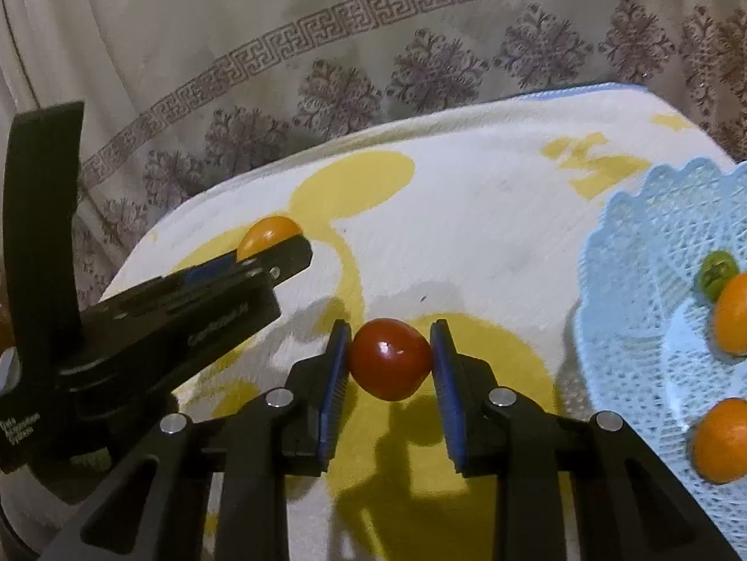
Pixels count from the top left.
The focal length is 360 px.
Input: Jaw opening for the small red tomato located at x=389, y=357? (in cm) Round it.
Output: That'd be about 3 cm.
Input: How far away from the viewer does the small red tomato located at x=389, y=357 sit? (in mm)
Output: Roughly 108 mm from the viewpoint.
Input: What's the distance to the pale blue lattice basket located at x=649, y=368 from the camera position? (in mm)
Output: 128 mm from the camera.
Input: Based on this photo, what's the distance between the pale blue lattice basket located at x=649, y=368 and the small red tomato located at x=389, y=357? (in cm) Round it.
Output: I'd say 13 cm.
